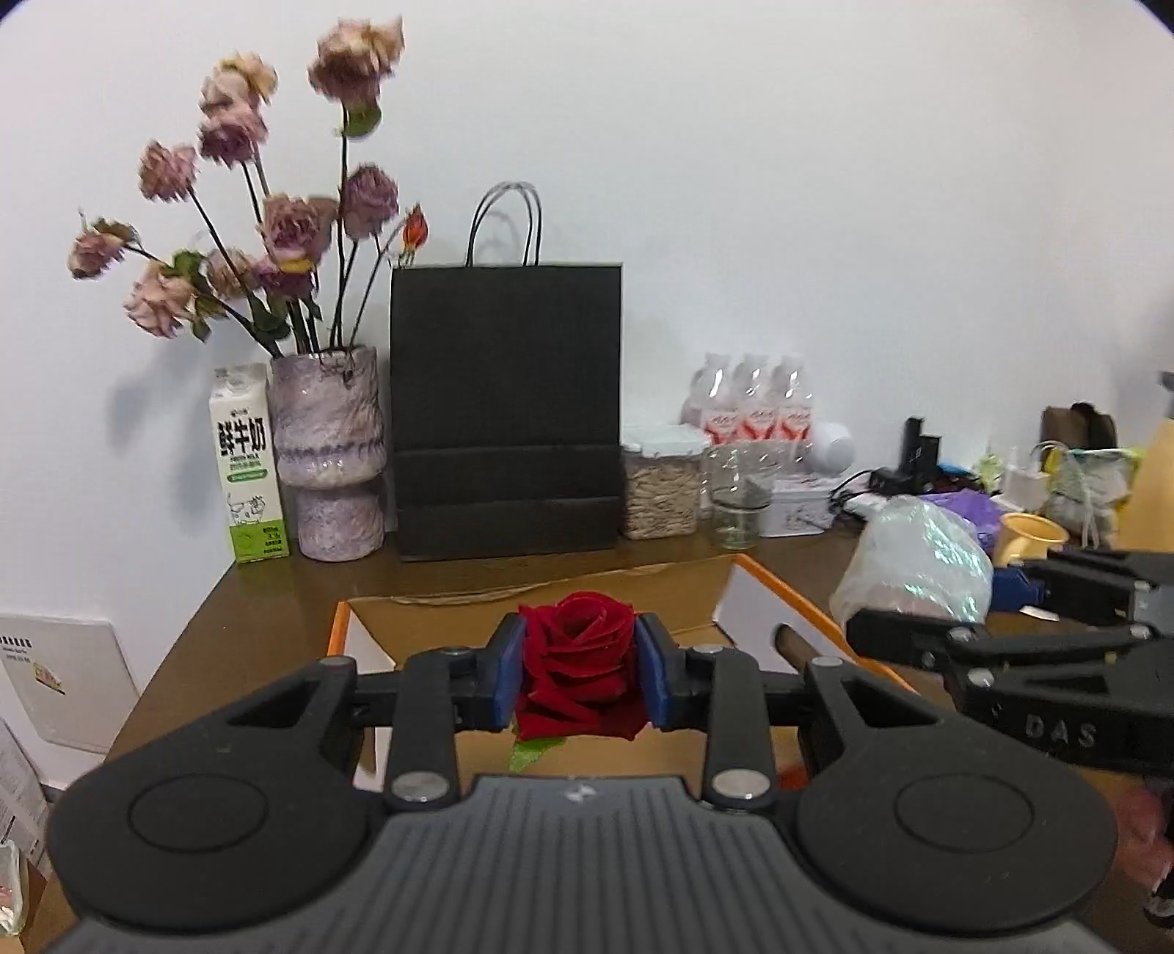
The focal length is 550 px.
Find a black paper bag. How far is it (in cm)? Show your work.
Position in the image: (507, 404)
Edge pixels: (391, 371), (619, 369)
Apparent size = √((619 − 391)² + (371 − 369)²) = 228 px
Physical size ≈ 25.0 cm
Distance = focal length × physical size / apparent size = 550 × 25.0 / 228 = 60.3 cm
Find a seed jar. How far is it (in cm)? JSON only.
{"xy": [661, 485], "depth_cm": 65.7}
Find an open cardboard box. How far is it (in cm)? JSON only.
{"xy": [727, 602], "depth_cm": 46.8}
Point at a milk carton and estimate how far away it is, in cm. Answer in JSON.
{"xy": [246, 463], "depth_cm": 55.6}
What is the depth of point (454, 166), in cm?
59.1
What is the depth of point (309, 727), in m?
0.071
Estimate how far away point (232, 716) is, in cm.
7.1
